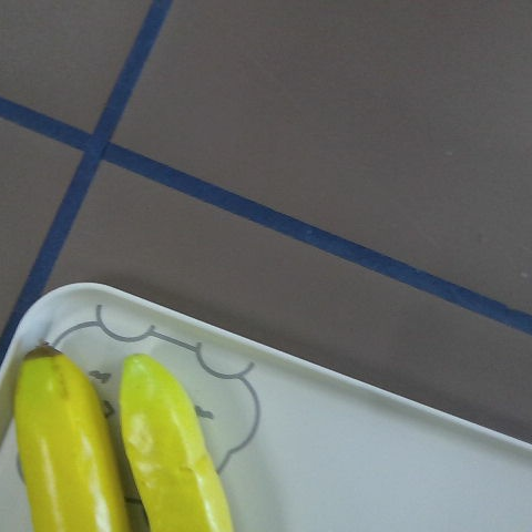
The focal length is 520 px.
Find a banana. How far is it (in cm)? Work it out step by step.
Location: (69, 464)
Edge pixels: (19, 451), (109, 433)
Size in pixels = sqrt((109 - 19)**2 + (451 - 433)**2) = 92 px
Actual size ~ 3.9 cm
Distance from the camera = focal length * actual size / size in pixels = 520 * 3.9 / 92 = 22.0 cm
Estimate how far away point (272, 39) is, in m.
0.274
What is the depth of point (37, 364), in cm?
23.5
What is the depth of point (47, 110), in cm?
26.9
